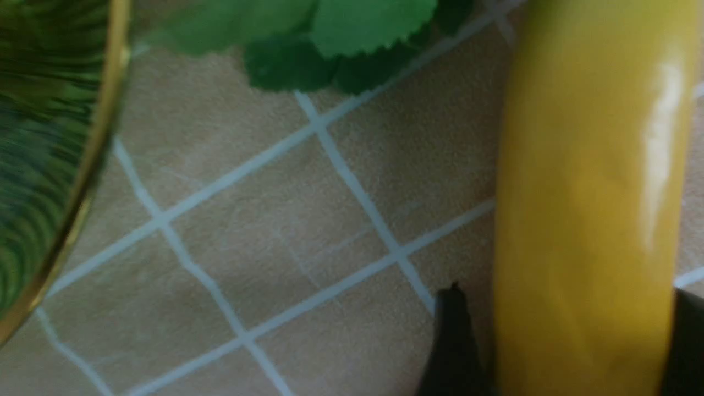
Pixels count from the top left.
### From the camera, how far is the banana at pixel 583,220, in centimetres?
About 9.6 cm.

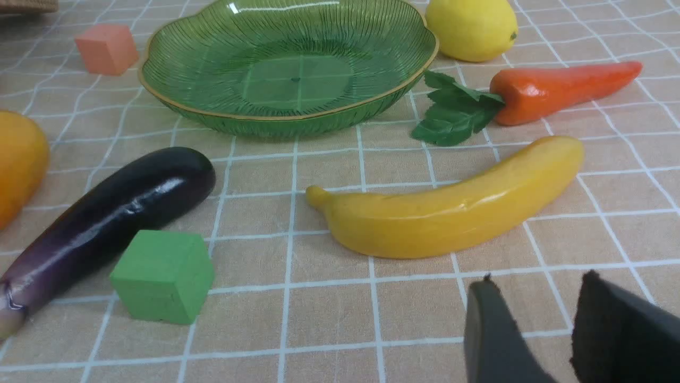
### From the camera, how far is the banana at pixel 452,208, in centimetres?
About 26.2 cm.

